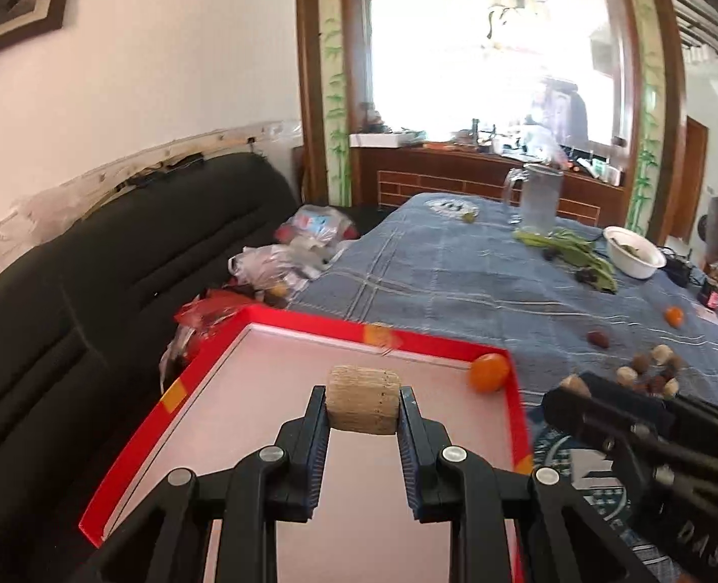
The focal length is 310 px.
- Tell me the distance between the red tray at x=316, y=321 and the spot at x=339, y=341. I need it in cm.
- ~2.9 cm
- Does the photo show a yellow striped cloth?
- no
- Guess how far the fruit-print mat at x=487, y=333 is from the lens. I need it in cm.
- no fruit-print mat visible
